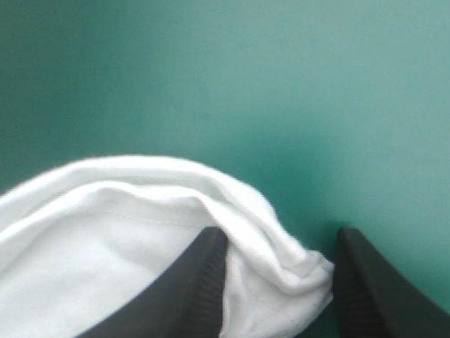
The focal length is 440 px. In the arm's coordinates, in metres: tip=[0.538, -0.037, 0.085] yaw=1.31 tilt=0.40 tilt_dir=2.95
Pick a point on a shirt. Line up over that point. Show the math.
Shirt: at (111, 245)
Spot straight below the gripper: (282, 259)
Gap right in the image ≈ -0.048 m
Gap up in the image ≈ 0.004 m
Image right, in the arm's axes = (cos(yaw), sin(yaw)) = (cos(1.31), sin(1.31)) = (0.258, 0.966)
Image up, in the arm's axes = (-sin(yaw), cos(yaw)) = (-0.966, 0.258)
Move = gap right × image right + gap up × image up = -0.048 × (0.258, 0.966) + 0.004 × (-0.966, 0.258) = (-0.016, -0.045) m
Target = tip + move = (0.538, -0.037) + (-0.016, -0.045) = (0.522, -0.082) m
Length of the move = √((-0.016)² + (-0.045)²) = 0.048 m
Already lined up (within 0.02 m)? 0.048 ≥ 0.02, so no
